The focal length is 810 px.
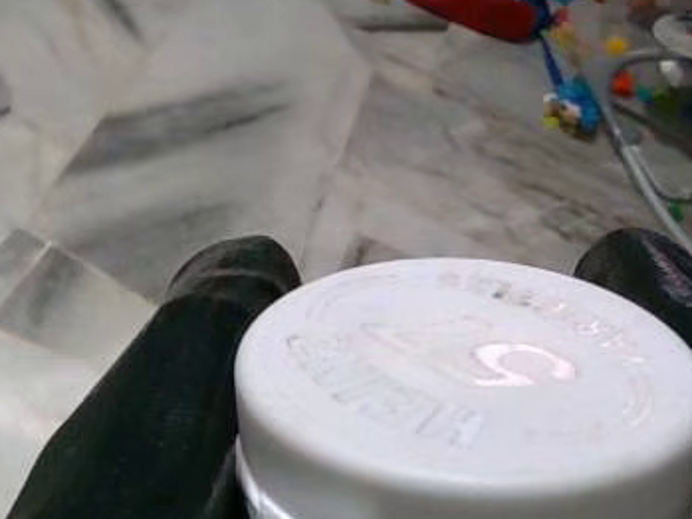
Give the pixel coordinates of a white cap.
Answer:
(474, 381)

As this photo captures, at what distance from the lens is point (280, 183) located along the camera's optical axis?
3.511 ft

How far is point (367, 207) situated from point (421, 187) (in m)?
0.102

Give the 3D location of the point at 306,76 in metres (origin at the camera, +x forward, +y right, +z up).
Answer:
(1.213, -0.061, 0.283)

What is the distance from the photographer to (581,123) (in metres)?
1.316

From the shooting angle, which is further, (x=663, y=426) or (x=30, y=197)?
(x=30, y=197)

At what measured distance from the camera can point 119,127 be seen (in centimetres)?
104.4

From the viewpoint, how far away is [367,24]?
4.392 ft

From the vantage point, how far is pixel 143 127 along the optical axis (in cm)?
105.5

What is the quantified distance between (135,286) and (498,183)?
1.870 feet

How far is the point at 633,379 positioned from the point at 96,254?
0.926 m

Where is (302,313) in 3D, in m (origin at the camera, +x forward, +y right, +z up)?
(0.068, -0.004, -0.005)

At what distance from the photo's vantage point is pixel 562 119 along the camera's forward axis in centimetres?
133.8

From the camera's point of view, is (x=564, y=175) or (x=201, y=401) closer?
(x=201, y=401)

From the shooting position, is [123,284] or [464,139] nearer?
[123,284]

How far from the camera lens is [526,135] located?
1.294 metres

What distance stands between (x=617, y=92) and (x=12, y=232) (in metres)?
1.069

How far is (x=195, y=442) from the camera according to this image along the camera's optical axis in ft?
0.193
